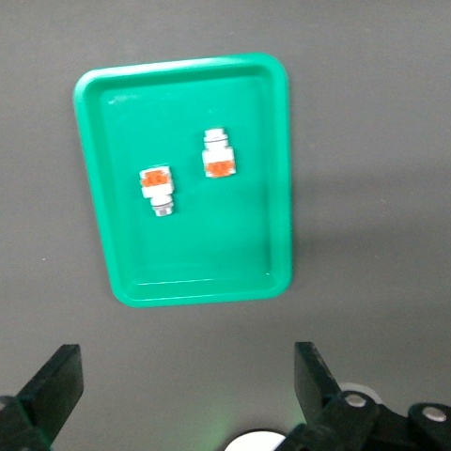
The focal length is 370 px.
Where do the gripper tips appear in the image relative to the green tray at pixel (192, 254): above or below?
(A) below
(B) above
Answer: A
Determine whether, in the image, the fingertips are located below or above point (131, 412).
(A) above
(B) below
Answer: A
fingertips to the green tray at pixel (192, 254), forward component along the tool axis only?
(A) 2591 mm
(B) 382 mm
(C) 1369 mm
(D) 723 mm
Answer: B
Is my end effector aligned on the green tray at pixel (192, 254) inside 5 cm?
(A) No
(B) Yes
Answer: B
